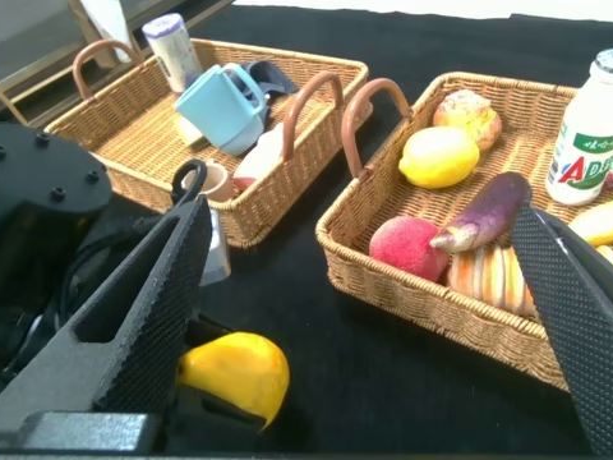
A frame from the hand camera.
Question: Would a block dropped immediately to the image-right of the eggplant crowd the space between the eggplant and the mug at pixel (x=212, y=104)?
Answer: no

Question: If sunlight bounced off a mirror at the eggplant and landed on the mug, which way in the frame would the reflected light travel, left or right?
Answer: left

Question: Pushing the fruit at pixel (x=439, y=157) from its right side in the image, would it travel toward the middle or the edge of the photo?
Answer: the middle

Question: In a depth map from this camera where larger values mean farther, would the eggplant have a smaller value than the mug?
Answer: yes

